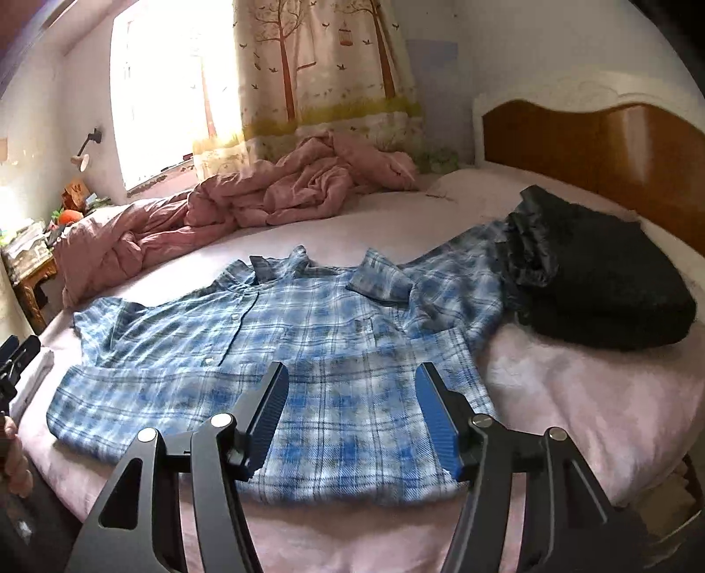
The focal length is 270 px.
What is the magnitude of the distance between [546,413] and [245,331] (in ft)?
1.21

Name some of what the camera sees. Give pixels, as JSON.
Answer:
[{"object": "bed", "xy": [595, 397]}, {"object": "black garment", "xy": [604, 287]}]

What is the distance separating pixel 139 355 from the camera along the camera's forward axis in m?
0.33

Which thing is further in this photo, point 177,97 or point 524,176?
point 177,97

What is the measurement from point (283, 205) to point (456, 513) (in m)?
0.85

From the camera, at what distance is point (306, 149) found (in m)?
0.90

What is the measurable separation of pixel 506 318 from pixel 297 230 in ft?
1.94

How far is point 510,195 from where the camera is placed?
56.4cm

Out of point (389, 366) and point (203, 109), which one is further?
point (203, 109)

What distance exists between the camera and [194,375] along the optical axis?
9.94 inches

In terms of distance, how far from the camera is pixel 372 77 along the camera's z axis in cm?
93.9

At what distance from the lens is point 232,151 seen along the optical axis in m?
1.17

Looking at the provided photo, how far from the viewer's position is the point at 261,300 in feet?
1.42

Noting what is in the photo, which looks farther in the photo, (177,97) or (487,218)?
(177,97)

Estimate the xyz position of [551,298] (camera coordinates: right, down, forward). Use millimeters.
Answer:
(206, 2, 224)

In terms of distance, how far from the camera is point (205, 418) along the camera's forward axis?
0.21 meters

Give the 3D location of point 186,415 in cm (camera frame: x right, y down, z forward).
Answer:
(-16.6, 12.0, 21.5)

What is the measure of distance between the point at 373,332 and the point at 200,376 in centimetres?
20.0
